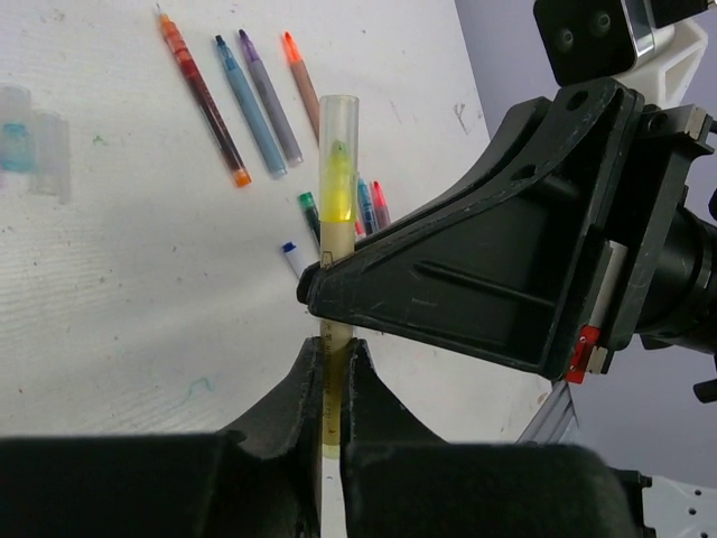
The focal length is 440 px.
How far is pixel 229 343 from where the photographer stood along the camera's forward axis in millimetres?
272

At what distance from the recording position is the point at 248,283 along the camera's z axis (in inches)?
11.46

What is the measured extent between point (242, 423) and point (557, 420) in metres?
0.70

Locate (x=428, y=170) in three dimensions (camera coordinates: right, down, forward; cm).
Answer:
(7.3, -11.9, 51.1)

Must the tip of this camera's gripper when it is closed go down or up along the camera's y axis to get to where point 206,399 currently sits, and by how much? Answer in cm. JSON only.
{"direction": "down", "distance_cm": 5.0}

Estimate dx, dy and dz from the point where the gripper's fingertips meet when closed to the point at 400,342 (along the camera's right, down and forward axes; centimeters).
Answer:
(4.1, 4.0, 25.9)

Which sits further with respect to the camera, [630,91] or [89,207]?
[89,207]

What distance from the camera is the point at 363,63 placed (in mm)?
447

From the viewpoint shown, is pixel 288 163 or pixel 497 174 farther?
pixel 288 163

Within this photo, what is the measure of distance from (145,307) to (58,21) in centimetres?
15.8

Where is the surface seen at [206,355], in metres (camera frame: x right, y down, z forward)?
(-0.095, 0.050, 0.260)

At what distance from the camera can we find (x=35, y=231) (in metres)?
0.20

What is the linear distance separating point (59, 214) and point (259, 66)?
7.10 inches

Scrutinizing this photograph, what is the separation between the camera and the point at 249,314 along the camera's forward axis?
0.943 feet

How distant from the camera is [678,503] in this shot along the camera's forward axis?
1.250 ft

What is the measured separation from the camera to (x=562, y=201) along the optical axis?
145 millimetres

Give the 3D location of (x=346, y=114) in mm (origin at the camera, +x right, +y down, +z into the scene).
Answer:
(-6, -48, 132)

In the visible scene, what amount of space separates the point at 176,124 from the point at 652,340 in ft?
0.94

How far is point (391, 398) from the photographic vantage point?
9.3 centimetres

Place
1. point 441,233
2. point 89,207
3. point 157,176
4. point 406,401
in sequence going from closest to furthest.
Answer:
point 441,233
point 89,207
point 157,176
point 406,401

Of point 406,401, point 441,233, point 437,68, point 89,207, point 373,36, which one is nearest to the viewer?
point 441,233

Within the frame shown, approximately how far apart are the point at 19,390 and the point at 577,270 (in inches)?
9.15

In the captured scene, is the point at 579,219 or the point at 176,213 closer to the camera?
the point at 579,219

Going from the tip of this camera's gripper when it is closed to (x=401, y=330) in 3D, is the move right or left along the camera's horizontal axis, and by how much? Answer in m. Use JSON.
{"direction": "right", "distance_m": 0.020}

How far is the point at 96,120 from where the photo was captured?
9.26 inches

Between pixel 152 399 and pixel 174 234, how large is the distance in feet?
0.31

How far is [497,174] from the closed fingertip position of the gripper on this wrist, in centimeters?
7.9
